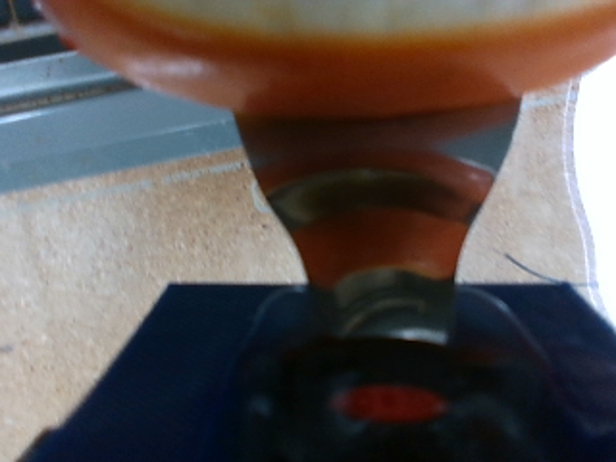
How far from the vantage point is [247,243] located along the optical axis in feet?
0.81

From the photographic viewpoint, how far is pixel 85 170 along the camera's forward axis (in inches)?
6.81

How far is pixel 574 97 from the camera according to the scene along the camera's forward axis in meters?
0.26

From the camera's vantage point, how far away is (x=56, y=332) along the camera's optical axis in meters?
0.24

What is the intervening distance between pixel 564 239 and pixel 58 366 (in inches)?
8.86

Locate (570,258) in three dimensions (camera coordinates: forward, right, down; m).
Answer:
(0.266, 0.114, 0.013)

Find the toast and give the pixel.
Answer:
[308, 58]

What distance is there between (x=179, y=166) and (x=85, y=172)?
0.227 ft

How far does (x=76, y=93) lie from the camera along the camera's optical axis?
16.1 centimetres

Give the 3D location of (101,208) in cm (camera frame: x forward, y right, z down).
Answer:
(23.9, -8.8, -0.9)

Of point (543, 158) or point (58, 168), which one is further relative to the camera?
point (543, 158)

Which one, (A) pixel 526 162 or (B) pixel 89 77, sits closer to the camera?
(B) pixel 89 77

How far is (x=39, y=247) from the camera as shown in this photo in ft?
0.78

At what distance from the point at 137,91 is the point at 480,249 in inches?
6.38

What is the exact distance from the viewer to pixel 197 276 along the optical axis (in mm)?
248

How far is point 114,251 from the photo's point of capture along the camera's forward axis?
24.3 cm

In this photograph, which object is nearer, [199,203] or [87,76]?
[87,76]
